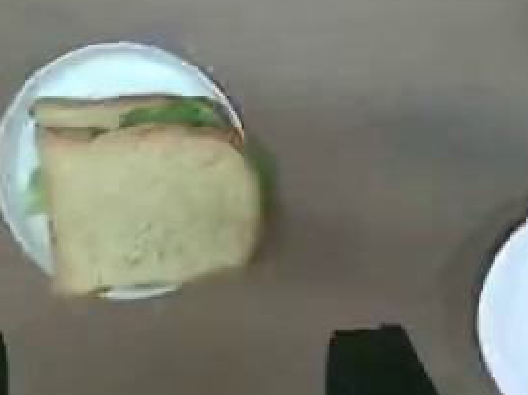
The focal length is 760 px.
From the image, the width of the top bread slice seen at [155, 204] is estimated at 14.1cm.
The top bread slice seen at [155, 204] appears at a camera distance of 49.8cm.
